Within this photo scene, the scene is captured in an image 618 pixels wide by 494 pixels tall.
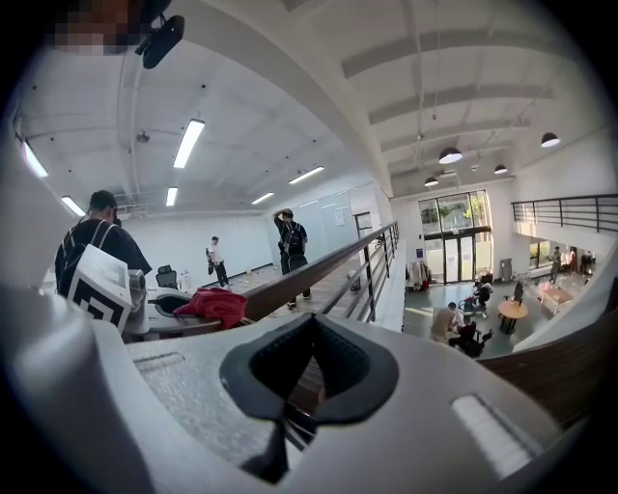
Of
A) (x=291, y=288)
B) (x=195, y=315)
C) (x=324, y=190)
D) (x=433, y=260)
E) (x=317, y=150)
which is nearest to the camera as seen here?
(x=195, y=315)

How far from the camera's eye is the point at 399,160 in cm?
474.6

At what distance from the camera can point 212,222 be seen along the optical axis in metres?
4.948

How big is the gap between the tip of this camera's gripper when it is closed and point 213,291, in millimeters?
152

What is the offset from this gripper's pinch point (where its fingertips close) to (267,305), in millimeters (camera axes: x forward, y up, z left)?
(272, -123, 121)

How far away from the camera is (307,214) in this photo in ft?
17.552

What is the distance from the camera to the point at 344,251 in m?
0.845

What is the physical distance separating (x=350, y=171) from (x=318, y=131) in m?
1.749

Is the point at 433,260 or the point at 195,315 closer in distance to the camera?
the point at 195,315

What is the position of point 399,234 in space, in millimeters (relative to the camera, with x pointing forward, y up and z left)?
(6325, 371, -4055)

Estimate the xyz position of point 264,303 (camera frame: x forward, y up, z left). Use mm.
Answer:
(370, -166, 136)

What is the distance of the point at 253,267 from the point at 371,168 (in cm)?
578.8

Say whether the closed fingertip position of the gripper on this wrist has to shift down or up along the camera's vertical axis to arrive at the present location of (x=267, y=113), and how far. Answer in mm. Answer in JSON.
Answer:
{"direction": "up", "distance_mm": 2606}

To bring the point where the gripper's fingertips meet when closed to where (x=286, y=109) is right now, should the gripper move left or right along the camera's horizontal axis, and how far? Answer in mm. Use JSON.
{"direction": "left", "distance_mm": 535}

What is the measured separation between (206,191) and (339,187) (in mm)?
4806

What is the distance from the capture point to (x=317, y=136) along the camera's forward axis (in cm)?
330.4

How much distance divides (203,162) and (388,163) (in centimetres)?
632.5

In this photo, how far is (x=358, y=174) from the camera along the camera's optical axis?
4321 millimetres

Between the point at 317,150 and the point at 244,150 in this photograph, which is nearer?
the point at 244,150

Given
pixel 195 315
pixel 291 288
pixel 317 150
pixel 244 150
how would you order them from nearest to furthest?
pixel 195 315, pixel 291 288, pixel 244 150, pixel 317 150

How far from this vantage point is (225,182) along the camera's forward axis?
4516 mm

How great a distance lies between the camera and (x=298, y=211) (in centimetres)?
551.6

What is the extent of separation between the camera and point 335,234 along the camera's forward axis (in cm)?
487.8

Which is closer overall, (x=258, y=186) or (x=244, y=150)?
(x=244, y=150)

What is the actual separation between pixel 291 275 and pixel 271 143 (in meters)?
3.960

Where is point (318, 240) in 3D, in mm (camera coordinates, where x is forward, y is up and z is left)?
(5237, 74, -162)

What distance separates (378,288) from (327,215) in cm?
361.4
